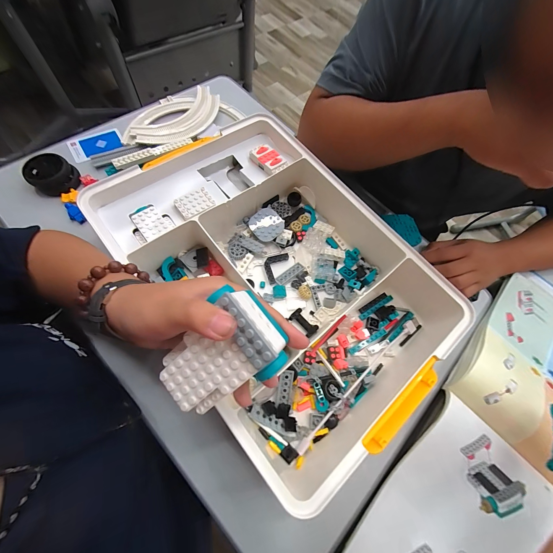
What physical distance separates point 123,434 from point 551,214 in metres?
0.742

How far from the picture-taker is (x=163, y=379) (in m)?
0.168

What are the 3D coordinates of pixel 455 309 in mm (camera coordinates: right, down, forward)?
(251, 47, 356)

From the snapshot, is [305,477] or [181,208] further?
[181,208]

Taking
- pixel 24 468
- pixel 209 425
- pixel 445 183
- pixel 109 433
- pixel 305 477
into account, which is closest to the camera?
pixel 24 468

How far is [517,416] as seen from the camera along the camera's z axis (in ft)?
1.056

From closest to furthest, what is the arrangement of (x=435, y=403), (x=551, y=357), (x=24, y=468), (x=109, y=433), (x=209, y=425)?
(x=24, y=468), (x=109, y=433), (x=209, y=425), (x=435, y=403), (x=551, y=357)

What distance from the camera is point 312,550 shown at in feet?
0.887

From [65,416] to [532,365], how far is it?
1.832 ft

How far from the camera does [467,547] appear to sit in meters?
0.285

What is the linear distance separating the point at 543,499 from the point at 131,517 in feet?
1.427

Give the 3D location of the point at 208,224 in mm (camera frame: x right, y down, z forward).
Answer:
(-92, -71, 346)

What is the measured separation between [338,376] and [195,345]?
0.696 ft

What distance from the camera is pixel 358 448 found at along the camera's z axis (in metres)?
0.241

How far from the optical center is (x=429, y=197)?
512 mm

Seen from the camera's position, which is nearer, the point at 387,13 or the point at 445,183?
the point at 387,13

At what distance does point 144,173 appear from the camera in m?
0.337

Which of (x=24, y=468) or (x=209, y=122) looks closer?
(x=24, y=468)

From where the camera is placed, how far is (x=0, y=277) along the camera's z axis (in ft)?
0.756

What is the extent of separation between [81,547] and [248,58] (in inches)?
65.82

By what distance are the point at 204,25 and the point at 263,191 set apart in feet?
3.467

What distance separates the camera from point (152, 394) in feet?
1.016

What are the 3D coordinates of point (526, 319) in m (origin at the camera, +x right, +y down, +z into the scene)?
(0.396, 0.068, 0.402)
